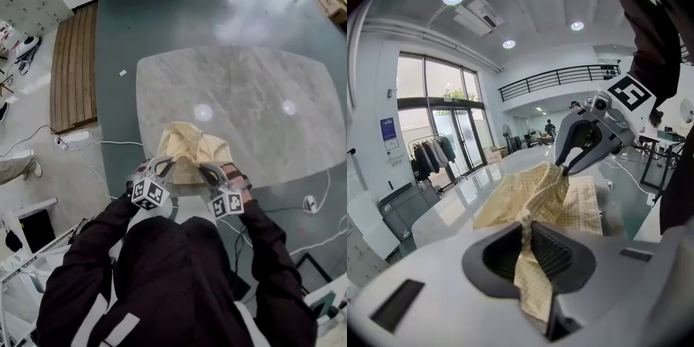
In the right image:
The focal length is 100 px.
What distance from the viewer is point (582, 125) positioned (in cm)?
14.4

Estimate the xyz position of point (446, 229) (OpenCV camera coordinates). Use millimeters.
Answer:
(-209, 157, 234)

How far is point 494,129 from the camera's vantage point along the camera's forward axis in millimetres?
4403

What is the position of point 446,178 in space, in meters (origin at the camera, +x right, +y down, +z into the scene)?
(-2.184, 0.151, 2.697)

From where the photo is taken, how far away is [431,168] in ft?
6.131

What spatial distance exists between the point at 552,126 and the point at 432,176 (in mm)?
5145

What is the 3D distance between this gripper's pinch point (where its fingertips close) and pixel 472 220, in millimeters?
215

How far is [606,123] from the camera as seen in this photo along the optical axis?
0.393ft

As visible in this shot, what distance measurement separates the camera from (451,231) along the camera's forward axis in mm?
225

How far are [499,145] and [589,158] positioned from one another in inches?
191.90

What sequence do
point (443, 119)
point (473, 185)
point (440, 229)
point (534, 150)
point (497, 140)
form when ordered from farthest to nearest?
point (497, 140), point (443, 119), point (534, 150), point (473, 185), point (440, 229)

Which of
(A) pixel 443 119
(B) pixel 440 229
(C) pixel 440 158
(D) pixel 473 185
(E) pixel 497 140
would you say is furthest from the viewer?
(E) pixel 497 140

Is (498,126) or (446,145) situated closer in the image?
(446,145)

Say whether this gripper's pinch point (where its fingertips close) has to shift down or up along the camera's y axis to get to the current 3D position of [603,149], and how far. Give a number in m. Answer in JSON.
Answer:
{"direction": "up", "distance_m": 0.088}

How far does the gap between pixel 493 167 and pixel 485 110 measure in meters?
4.624

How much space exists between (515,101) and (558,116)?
9.876 ft

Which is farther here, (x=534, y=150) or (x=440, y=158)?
(x=440, y=158)

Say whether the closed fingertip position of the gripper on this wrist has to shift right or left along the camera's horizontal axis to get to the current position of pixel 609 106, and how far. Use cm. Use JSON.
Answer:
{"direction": "right", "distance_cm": 12.9}

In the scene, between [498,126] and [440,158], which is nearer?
[440,158]

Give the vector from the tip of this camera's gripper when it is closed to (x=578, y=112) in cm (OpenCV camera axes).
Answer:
(8.4, -15.7, 3.4)

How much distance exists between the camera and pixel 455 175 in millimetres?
2916

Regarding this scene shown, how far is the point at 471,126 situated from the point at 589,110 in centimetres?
429.7

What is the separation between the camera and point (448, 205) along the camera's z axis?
0.367 m

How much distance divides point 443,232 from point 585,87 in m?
5.808

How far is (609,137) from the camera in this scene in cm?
11.8

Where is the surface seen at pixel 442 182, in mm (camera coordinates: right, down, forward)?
(-2234, 243, 2569)

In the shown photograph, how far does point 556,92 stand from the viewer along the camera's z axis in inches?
148.19
